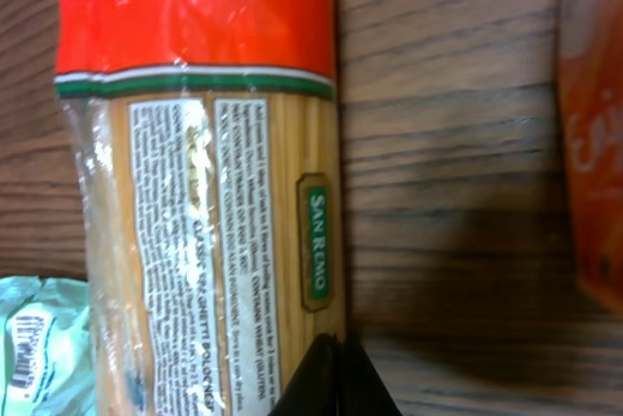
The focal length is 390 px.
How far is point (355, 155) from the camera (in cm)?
11.1
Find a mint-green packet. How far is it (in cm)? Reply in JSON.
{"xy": [26, 379], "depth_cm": 13.2}
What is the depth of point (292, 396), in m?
0.06
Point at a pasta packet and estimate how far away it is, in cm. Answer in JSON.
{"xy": [194, 79], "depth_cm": 8.5}
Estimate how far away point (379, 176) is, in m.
0.11
